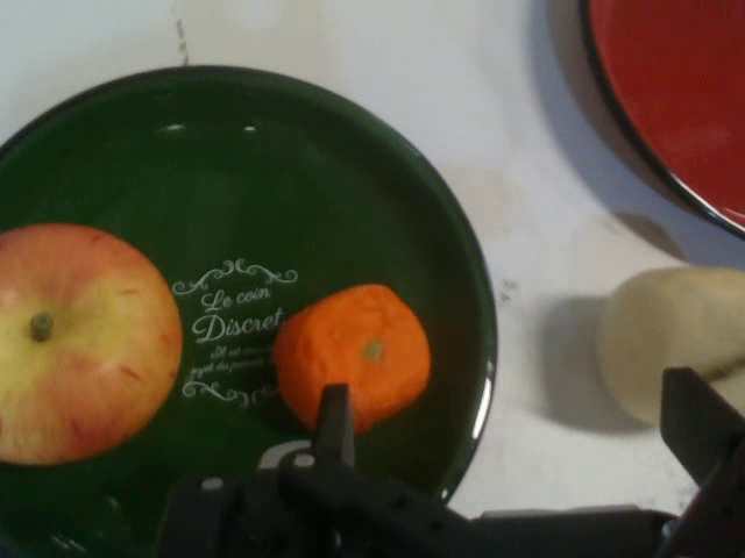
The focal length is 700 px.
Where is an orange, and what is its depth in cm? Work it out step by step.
Location: (355, 353)
Endpoints: (284, 399), (419, 320)
Apparent size = √((419 − 284)² + (399 − 320)²) = 156 px
Real size ≈ 6.2 cm
Depth = focal length × real size / apparent size = 700 × 6.2 / 156 = 27.8 cm
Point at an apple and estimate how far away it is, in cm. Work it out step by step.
Location: (77, 342)
Endpoints: (91, 228), (91, 456)
Apparent size = 456 − 228 = 228 px
Real size ≈ 7.6 cm
Depth = focal length × real size / apparent size = 700 × 7.6 / 228 = 23.3 cm
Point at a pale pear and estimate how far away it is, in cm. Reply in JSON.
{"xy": [675, 337], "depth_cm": 27.4}
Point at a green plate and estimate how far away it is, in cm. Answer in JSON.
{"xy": [291, 164], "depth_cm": 32.5}
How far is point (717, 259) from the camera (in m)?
0.369
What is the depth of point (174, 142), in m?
0.317
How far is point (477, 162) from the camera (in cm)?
35.4
